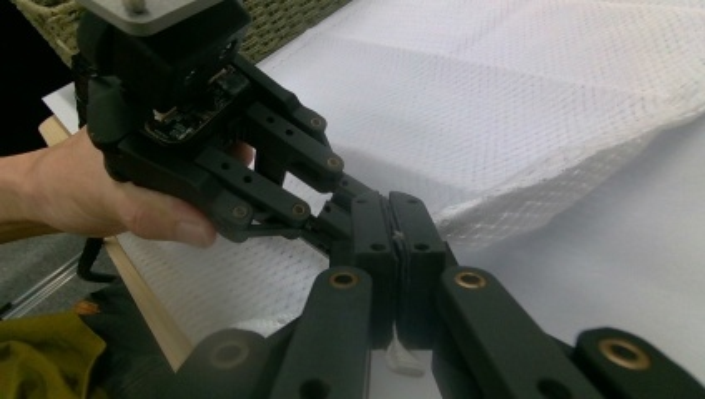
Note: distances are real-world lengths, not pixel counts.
### how far between the spot at [596, 123] and the spot at [704, 73]
8.3 centimetres

### How far off is the spot at [336, 70] from whoever took this picture?
36.2 centimetres

### Tell me the distance from the viewpoint to the spot at [315, 123].
17.6 centimetres

### Which is the closer of the two, the spot at [271, 206] or the spot at [704, 73]?
the spot at [271, 206]

### In terms of distance from the camera, does the spot at [113, 55] exceed the spot at [596, 123]? Reply YES or NO.
NO

